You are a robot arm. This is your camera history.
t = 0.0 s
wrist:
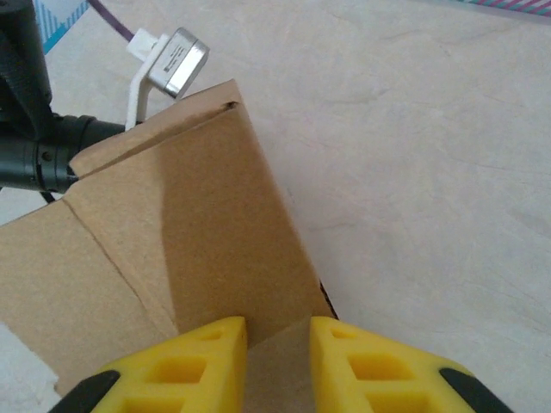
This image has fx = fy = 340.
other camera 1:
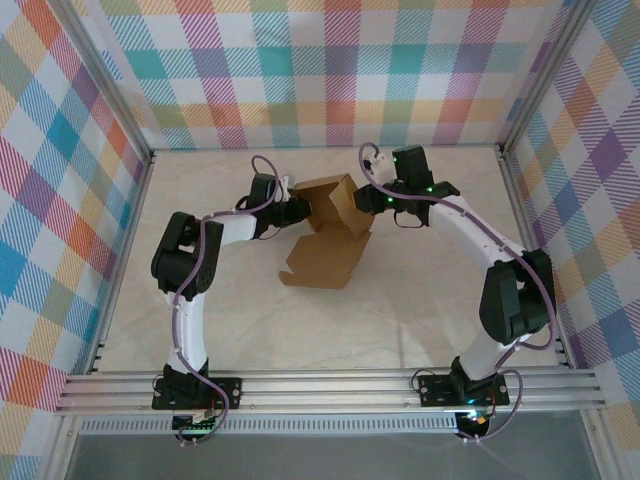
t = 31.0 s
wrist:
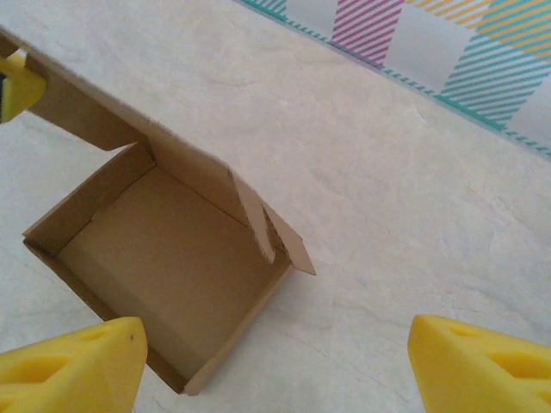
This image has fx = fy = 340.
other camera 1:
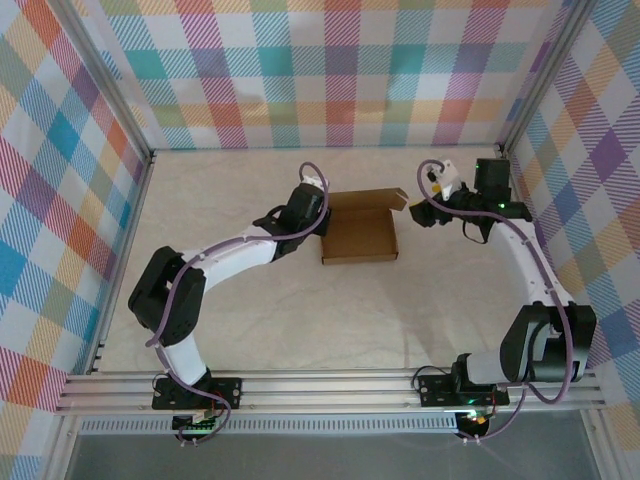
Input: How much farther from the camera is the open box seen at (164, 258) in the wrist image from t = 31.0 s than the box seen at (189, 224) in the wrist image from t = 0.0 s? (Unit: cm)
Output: 23.8 centimetres
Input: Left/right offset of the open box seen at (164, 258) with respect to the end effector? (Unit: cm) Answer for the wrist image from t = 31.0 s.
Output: left 10.5 centimetres
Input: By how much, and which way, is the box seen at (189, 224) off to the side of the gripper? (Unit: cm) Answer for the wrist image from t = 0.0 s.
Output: left 2.2 centimetres
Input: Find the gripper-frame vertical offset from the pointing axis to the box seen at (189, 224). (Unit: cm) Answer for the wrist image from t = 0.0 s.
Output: up 3.1 centimetres
